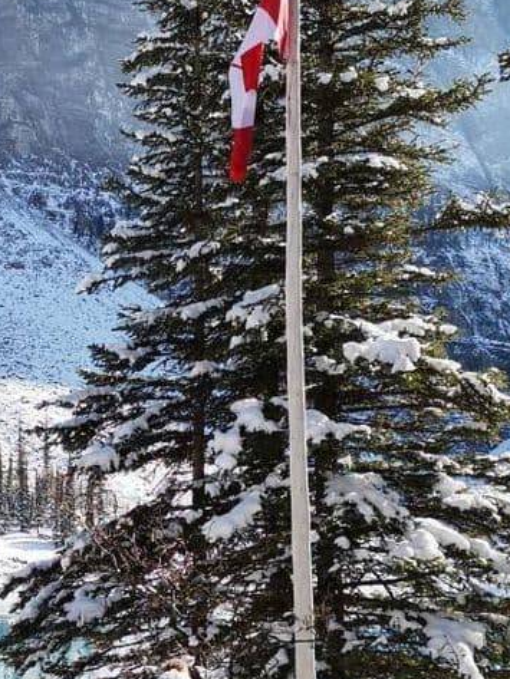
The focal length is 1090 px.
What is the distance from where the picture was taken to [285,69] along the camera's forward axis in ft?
37.9

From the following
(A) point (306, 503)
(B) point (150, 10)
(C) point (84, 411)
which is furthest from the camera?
(B) point (150, 10)

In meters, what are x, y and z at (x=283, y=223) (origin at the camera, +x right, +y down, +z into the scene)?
(0.29, -1.25, 12.14)

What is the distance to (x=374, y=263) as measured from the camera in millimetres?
13265

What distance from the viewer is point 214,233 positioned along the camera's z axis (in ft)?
44.8

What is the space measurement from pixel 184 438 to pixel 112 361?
136 centimetres

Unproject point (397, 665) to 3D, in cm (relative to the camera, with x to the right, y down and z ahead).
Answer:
(143, 330, 1099)

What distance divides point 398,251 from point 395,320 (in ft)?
5.27

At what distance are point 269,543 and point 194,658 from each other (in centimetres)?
174

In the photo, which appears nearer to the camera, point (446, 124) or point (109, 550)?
point (109, 550)

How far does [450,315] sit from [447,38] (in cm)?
320

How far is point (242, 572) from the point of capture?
1158 centimetres

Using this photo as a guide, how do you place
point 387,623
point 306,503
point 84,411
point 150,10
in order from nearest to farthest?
1. point 306,503
2. point 387,623
3. point 84,411
4. point 150,10

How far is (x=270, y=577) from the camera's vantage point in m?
11.5

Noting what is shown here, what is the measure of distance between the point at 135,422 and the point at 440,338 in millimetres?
3853

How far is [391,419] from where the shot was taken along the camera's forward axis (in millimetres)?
12131

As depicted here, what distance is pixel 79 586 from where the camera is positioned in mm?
12633

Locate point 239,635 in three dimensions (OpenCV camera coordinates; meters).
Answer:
(-0.15, 2.96, 10.74)

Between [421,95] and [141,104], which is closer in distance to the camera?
[421,95]

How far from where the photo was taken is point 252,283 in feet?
41.8

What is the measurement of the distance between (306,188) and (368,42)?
1.95 metres

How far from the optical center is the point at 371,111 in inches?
506

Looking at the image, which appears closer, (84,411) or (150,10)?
(84,411)
